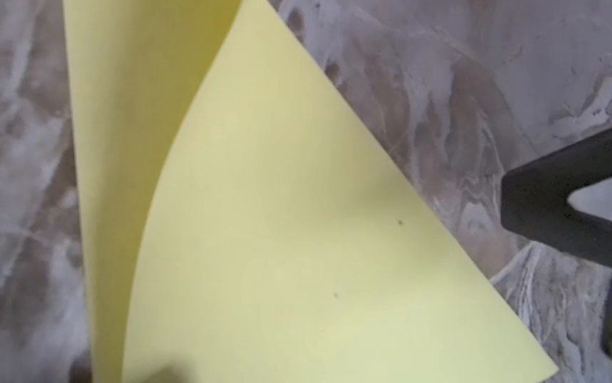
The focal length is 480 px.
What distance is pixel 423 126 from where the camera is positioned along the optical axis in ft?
0.51

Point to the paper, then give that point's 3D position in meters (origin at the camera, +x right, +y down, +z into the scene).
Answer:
(263, 229), at (-0.010, 0.008, 0.107)

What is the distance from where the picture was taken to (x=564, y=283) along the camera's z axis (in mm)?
211

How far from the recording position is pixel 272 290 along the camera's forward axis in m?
0.11

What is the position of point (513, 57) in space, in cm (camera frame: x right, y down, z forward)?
(7.2, -4.6, 19.2)

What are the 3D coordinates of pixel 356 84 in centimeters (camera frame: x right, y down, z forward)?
(1.3, -2.7, 13.5)

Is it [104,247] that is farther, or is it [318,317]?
[318,317]

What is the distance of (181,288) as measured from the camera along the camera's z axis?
95 mm

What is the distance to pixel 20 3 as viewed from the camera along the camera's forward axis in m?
0.07

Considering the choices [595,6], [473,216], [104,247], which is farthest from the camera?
[595,6]

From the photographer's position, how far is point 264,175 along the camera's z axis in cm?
10.7

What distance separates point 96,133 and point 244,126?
1.29 inches

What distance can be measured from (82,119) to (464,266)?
0.12 meters

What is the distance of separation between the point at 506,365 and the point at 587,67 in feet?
0.43

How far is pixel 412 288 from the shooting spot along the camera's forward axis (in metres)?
0.14

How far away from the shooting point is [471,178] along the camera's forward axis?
6.74 inches

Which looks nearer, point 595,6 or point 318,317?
point 318,317

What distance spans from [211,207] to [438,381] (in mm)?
89
